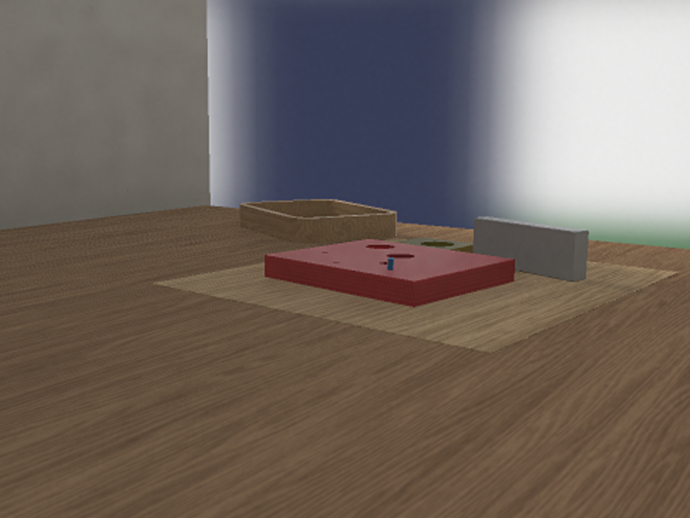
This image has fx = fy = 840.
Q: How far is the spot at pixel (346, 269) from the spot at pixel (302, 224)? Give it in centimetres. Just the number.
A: 25.3
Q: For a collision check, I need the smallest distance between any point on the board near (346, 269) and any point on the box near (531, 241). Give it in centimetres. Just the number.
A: 3.7
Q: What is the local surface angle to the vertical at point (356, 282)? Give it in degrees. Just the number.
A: 0
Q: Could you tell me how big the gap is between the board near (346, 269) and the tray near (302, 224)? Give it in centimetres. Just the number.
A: 10.7
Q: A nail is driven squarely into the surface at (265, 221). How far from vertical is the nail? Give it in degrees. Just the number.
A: 90
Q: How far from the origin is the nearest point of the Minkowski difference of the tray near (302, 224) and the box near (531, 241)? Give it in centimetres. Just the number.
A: 16.5
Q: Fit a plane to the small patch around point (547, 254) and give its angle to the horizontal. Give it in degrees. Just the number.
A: 90
